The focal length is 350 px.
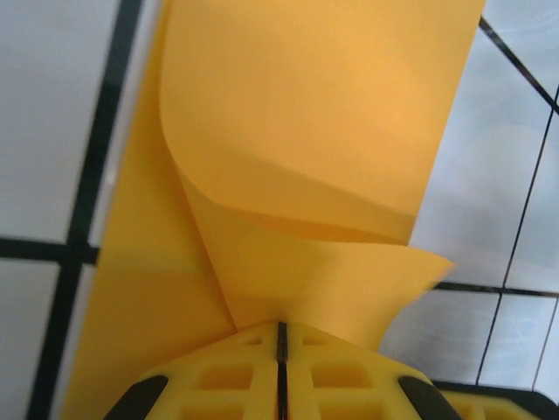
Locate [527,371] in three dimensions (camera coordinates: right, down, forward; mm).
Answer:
(168, 107, 230)

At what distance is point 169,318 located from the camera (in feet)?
0.251

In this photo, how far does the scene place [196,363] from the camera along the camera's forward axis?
0.226ft

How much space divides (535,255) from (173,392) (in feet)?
0.728

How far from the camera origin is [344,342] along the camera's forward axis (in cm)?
7.7

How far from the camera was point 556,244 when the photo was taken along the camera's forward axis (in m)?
0.220

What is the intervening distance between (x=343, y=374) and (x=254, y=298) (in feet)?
0.093

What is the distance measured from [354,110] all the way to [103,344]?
8.4 cm

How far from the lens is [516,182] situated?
0.169 metres

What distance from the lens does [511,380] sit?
0.215m

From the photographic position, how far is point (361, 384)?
0.226 ft

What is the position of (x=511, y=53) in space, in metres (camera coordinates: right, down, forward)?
(0.098, -0.066, 0.143)

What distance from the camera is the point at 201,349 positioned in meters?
0.075

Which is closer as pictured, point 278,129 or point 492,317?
point 278,129

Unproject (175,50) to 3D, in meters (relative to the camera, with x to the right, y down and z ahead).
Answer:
(-0.020, -0.032, 0.068)

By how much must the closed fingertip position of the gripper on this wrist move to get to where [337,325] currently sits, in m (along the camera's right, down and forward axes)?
(0.017, 0.001, 0.014)

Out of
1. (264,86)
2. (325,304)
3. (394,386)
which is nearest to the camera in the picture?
(394,386)

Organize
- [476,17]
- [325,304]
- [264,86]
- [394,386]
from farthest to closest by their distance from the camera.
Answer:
[476,17]
[325,304]
[264,86]
[394,386]

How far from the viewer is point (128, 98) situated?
0.065 m

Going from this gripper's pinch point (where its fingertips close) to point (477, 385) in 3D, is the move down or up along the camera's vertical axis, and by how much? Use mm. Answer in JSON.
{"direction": "down", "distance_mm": 26}

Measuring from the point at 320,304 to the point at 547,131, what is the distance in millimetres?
165

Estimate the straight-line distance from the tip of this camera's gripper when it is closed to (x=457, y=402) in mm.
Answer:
64

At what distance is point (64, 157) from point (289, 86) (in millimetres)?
52

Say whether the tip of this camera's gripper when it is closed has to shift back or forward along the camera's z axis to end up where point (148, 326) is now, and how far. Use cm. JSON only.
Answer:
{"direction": "back", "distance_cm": 1.9}

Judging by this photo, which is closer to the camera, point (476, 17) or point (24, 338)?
point (24, 338)

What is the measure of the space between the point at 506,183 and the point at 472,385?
0.310 ft
